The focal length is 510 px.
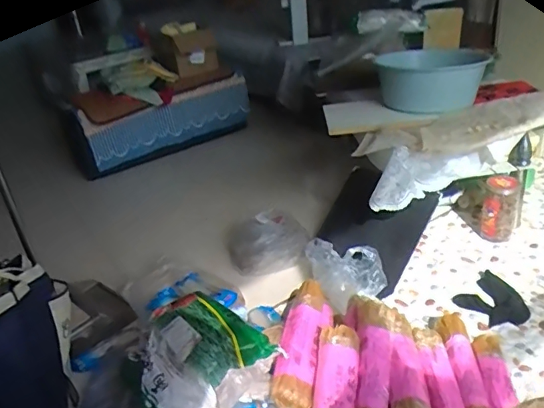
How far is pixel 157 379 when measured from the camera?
3.362 ft

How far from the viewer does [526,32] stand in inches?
80.94

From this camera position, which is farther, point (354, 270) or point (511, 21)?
point (511, 21)

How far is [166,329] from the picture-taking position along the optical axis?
114.1 cm

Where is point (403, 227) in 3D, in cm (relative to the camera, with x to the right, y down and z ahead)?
(38.8, 6.8, 148.8)

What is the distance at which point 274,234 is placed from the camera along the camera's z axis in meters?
1.630

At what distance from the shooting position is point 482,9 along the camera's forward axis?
7.437 feet

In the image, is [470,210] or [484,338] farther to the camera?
[470,210]

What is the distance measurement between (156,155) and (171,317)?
1479mm

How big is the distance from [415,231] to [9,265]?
104.6 centimetres

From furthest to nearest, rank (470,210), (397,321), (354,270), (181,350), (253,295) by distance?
(470,210), (253,295), (354,270), (397,321), (181,350)

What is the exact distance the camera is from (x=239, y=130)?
2848 millimetres

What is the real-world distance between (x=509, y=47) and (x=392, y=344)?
1547mm

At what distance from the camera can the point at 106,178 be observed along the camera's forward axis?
103.48 inches

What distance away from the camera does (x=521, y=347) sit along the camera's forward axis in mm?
1288

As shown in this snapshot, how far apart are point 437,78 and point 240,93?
1.441 metres

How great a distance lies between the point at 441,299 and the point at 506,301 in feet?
0.580

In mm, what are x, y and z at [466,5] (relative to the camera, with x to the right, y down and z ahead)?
(918, -942, 2394)

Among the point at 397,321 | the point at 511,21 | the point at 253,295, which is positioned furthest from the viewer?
the point at 511,21

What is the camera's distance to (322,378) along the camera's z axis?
1.065m

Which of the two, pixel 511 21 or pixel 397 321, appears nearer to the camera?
pixel 397 321

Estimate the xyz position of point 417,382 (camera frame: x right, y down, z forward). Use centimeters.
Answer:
(30.4, 37.4, 106.0)

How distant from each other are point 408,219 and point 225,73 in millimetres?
1725
